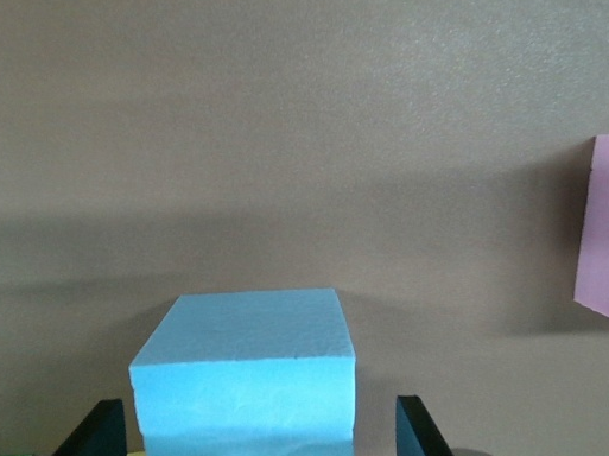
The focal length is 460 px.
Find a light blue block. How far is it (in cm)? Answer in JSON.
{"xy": [247, 409], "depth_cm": 11.6}
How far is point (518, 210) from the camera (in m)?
0.169
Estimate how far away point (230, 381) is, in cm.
11.4
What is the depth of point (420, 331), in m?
0.177
